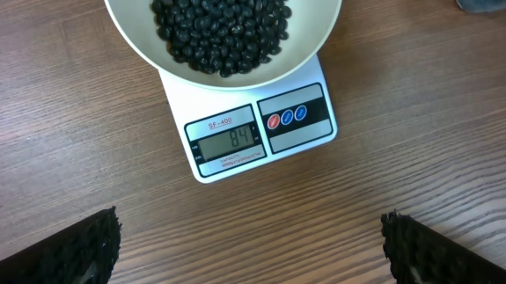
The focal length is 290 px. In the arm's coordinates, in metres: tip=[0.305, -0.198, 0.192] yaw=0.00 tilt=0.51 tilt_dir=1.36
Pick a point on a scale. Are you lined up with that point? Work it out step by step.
Scale: at (297, 139)
Spot straight below the gripper: (235, 167)
Gap right in the picture ≈ 0.063 m
Gap up in the picture ≈ 0.028 m
Picture right, in the arm's axes = (cos(yaw), sin(yaw)) = (cos(0.00), sin(0.00)) = (1.000, 0.000)
Picture up, in the arm's axes = (-sin(yaw), cos(yaw)) = (0.000, 1.000)
Move = gap right × picture right + gap up × picture up = 0.063 × (1.000, 0.000) + 0.028 × (0.000, 1.000) = (0.063, 0.028) m
Goal = tip + move = (0.305, -0.198) + (0.063, 0.028) = (0.368, -0.170) m
Distance to move = √(0.063² + 0.028²) = 0.069 m
Lined up (within 0.02 m)? 0.069 ≥ 0.02, so no
